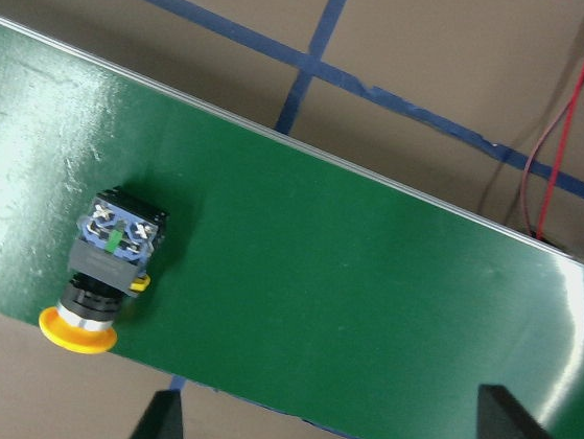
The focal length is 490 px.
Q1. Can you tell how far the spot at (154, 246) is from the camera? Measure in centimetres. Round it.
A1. Somewhere near 25 centimetres.

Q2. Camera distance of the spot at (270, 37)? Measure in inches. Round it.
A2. The depth is 12 inches.

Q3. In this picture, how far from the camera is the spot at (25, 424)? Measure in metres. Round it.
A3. Roughly 0.38 metres.

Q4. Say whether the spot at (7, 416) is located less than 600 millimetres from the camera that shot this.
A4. Yep

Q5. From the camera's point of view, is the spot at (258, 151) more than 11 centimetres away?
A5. Yep

